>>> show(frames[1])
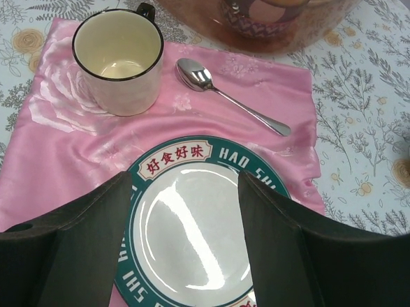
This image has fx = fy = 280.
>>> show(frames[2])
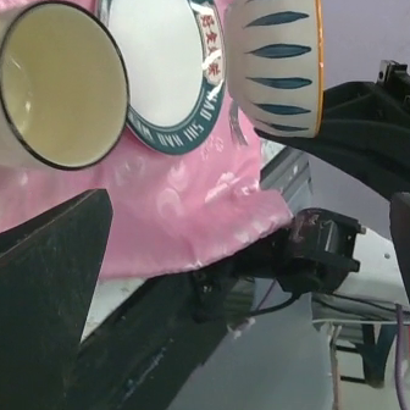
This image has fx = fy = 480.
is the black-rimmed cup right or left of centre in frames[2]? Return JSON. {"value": "left"}
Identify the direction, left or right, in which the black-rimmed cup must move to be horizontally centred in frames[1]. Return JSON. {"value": "right"}
